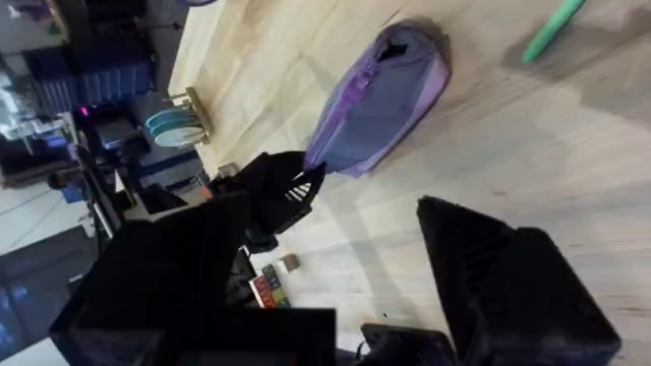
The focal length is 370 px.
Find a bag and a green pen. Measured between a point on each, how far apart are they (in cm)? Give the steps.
Bag: at (390, 87), depth: about 33.5 cm
Green pen: at (547, 36), depth: about 28.0 cm
Gap in the image plane: about 11.3 cm
Depth gap = 33.5 - 28.0 = 5.5 cm
Straight-line distance = sqrt(gap in the image plane^2 + depth gap^2) = sqrt(11.3^2 + 5.5^2) = 12.6 cm
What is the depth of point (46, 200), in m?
5.247
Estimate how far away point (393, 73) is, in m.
0.329
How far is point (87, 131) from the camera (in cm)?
510.8
